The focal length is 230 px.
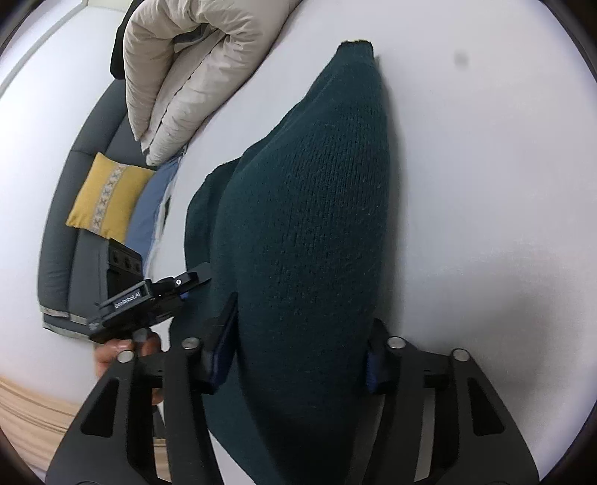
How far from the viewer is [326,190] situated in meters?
0.086

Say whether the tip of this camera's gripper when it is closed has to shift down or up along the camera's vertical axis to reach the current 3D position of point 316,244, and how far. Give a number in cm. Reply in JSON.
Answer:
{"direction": "up", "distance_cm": 3.6}

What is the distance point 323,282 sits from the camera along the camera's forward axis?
8.3cm

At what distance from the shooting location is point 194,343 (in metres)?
0.073

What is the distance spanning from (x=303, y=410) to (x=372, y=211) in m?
0.086

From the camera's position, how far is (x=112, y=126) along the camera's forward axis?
0.992 metres

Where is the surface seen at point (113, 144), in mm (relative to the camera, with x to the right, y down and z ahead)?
(-1130, -615, 1009)

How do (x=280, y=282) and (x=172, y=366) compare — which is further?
(x=280, y=282)

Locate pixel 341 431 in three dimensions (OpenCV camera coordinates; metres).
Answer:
(0.021, 0.085, 0.077)

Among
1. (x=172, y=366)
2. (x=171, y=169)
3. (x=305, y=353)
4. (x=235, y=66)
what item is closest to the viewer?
(x=172, y=366)

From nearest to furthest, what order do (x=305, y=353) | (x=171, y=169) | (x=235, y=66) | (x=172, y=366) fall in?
(x=172, y=366) → (x=305, y=353) → (x=235, y=66) → (x=171, y=169)

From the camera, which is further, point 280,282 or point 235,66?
point 235,66

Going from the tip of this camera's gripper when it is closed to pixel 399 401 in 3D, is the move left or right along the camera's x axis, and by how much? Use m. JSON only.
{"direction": "right", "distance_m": 0.029}

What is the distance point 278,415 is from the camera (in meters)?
0.079

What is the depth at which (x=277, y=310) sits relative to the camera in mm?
86

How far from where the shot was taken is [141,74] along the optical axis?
0.376 m

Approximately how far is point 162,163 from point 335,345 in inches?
34.21

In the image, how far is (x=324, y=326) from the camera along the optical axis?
8.2cm

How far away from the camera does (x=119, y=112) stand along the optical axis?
100.3 cm

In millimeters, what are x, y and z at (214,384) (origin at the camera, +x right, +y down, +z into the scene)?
(-26, 45, 61)

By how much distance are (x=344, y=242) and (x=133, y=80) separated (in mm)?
672

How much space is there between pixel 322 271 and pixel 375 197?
36 millimetres

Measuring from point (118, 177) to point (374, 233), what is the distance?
136.7 cm

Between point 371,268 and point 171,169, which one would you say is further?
point 171,169

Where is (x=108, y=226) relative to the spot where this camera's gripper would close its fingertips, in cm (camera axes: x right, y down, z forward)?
(-95.1, -11.9, 76.0)

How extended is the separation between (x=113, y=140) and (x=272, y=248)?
159.4 cm

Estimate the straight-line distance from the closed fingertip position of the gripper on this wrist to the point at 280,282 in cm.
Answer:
4.8
